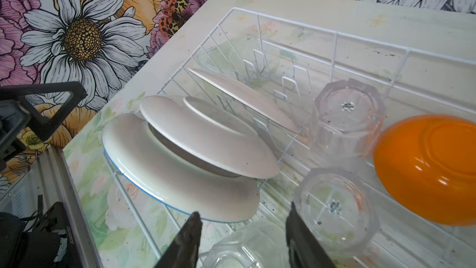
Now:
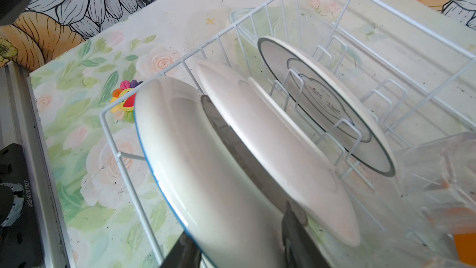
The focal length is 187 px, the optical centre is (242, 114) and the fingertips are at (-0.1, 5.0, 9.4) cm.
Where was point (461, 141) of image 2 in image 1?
[328, 89]
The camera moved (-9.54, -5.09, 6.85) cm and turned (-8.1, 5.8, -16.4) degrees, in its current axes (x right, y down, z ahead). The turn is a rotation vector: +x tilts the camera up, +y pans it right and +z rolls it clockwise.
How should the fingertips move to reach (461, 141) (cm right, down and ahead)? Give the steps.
Match in image 1: (328, 89)
Lens distortion: small
Corrected for the turn = (328, 89) rotated by (8.1, -5.8, 16.4) degrees = (315, 86)
Shift in x = 315 − 461 = -146 px
Pixels from centre = 315 − 242 = 73 px
Depth = (focal length × move right − pixels from centre × move ahead) ÷ shift = (187 × (-9.54) − 73 × 6.85) ÷ (-146) = (-1783.98 − 500.05) ÷ (-146) = -2284.03 ÷ (-146) = 15.6 cm
Right of the camera ≈ 18.3 cm
Down from the camera ≈ 2.0 cm
Offset = (right, down, depth) − fingertips = (18.3, 2.0, 15.6) − (-0.1, 5.0, 9.4) = (18.4, -3.0, 6.2) cm
If I closed now, would that point be between the fingertips? no
